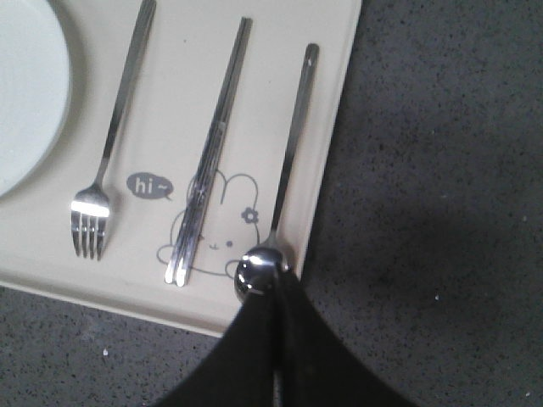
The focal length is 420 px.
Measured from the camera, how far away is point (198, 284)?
0.280 m

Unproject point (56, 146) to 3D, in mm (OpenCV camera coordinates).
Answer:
(-147, -33, 291)

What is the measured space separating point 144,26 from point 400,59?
7.01 inches

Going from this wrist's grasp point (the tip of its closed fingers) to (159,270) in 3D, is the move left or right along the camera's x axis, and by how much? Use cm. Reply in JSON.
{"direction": "left", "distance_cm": 7.7}

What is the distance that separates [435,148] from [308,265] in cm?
11.6

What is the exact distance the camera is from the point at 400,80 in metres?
0.286

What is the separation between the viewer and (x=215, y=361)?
0.074m

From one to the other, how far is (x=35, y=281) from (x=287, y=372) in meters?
0.259

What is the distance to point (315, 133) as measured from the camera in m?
0.284

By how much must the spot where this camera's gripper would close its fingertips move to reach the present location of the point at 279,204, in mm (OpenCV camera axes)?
(4, -24, 165)

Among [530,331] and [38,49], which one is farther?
[38,49]

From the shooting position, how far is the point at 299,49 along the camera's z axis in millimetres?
289

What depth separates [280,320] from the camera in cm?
9.0

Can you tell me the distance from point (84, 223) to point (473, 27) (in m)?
0.292

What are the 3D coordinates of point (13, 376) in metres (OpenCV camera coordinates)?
(-0.171, 0.122, 0.281)

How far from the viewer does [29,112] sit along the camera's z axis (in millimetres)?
290

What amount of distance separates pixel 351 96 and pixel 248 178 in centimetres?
9.1

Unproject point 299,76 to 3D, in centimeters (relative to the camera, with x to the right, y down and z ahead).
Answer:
(2.1, -8.0, 28.8)

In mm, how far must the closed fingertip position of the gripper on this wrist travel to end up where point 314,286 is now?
166

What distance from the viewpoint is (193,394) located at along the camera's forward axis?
0.210ft

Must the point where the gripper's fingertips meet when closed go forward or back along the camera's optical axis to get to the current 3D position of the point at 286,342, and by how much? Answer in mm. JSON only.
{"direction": "back", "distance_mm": 33}

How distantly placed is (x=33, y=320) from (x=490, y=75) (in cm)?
35.0

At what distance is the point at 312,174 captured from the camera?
11.06 inches
